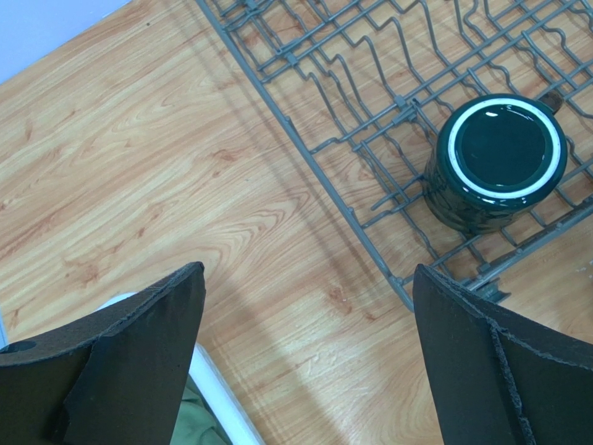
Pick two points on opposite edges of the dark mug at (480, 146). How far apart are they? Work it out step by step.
Physical span ~ 8.1 cm
Endpoints: (455, 110), (527, 211)
Span in pixels = sqrt((527 - 455)**2 + (211 - 110)**2) = 124 px
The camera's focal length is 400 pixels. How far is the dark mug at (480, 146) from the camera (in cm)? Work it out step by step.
Depth = focal length * physical span / span in pixels = 400 * 8.1 / 124 = 26.1 cm
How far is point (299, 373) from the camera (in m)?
0.348
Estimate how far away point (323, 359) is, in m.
0.346
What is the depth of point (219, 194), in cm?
39.7
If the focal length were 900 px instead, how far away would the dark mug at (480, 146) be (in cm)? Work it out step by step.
Depth = focal length * physical span / span in pixels = 900 * 8.1 / 124 = 58.8 cm
